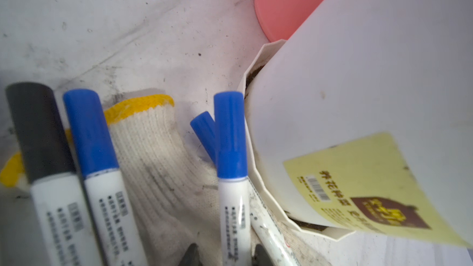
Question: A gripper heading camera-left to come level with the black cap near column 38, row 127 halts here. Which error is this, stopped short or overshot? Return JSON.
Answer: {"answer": "stopped short"}

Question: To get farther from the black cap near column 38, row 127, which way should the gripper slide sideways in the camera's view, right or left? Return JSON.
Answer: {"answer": "right"}

